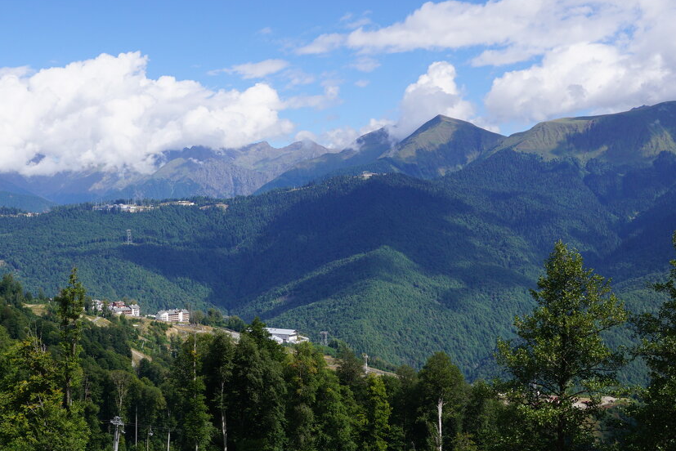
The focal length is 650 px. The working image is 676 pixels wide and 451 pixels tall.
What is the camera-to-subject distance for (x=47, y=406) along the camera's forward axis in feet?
110

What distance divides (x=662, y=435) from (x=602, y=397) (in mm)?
2099

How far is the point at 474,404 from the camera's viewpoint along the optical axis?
65590mm

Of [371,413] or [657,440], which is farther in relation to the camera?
[371,413]

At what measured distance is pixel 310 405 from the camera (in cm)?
5427

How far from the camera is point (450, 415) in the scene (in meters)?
65.5

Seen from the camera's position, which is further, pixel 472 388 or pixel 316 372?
pixel 472 388

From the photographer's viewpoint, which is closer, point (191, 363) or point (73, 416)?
point (73, 416)

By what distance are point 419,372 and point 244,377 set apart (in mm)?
25005

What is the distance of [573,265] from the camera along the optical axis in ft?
78.6

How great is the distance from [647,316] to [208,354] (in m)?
35.7

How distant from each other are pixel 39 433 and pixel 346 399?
32.7 m

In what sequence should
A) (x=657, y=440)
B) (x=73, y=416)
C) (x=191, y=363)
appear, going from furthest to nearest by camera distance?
(x=191, y=363)
(x=73, y=416)
(x=657, y=440)

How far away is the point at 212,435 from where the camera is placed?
5068 centimetres

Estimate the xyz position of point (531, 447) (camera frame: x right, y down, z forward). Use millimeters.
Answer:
(6632, 7666, 23242)

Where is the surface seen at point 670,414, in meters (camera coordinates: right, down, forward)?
(10.80, 6.17, 22.36)

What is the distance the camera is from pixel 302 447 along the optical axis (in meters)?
51.9

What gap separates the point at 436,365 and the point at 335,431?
594 inches

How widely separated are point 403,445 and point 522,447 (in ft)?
152

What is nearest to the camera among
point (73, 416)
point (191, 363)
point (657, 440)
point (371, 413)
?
point (657, 440)

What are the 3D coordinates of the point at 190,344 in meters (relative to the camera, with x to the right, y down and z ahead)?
(-11.93, 9.56, 51.35)

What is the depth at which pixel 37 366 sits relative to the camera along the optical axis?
121 feet

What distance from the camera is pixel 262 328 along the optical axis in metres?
57.8
